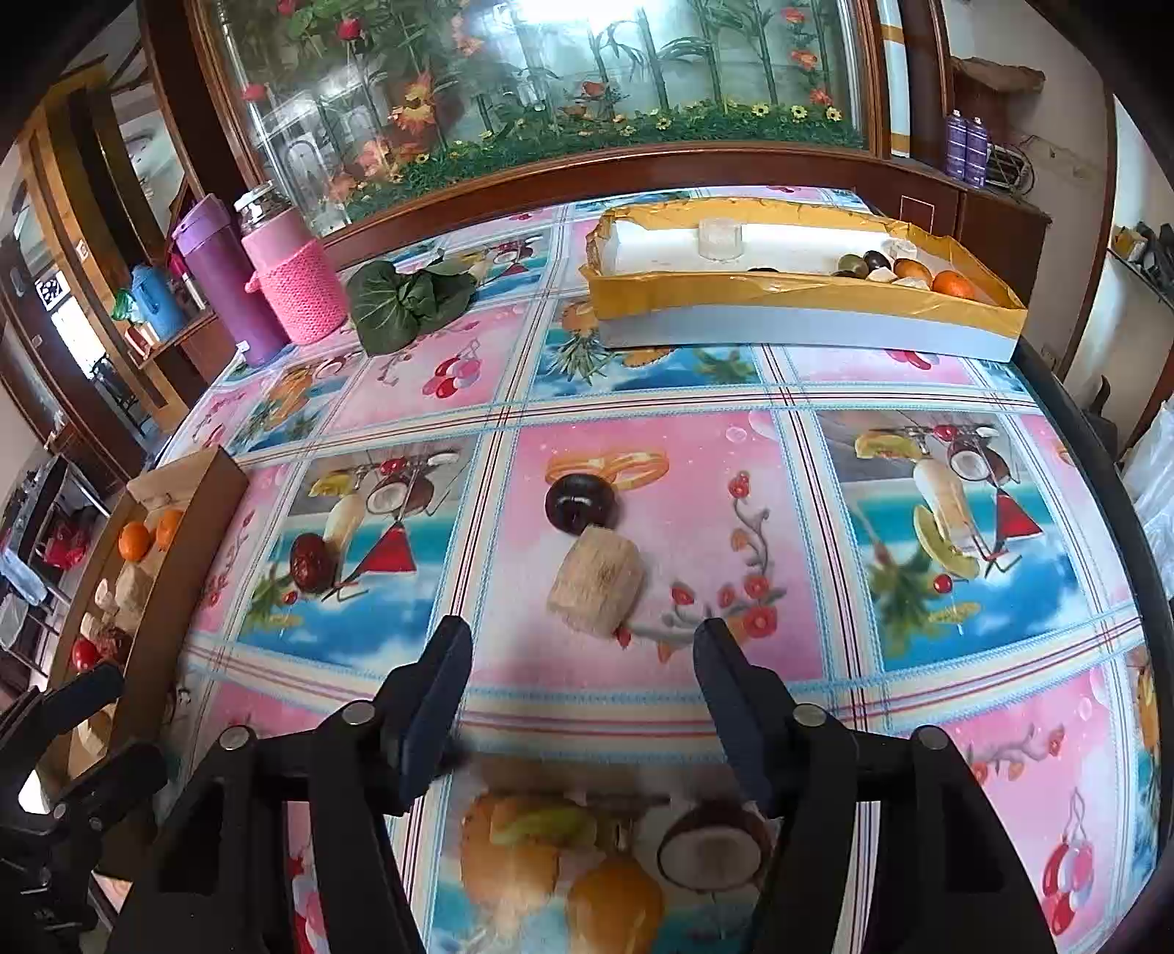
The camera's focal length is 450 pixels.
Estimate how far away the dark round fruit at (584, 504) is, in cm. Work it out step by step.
True span ≈ 2.7 cm
Endpoints: (545, 504), (615, 504)
Apparent span = 615 − 545 = 70 px
Distance from the camera = focal length × true span / apparent span = 450 × 2.7 / 70 = 17.4 cm
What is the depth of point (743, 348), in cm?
23.4
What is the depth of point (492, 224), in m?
0.432
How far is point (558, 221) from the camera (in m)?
0.400
